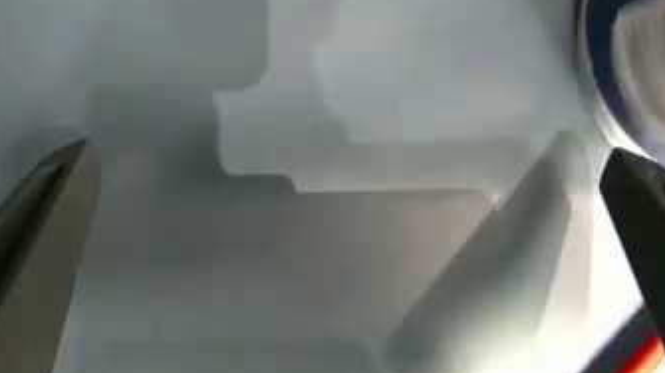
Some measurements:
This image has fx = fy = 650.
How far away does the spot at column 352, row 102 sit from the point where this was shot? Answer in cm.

14.2 cm

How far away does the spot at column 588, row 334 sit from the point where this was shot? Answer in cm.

14.5 cm

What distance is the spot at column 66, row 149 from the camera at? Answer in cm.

12.0 cm

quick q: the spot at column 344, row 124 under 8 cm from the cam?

nope

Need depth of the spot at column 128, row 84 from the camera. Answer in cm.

13.7 cm

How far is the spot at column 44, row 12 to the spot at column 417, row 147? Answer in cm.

8.4 cm

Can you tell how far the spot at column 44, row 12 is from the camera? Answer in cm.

13.6 cm

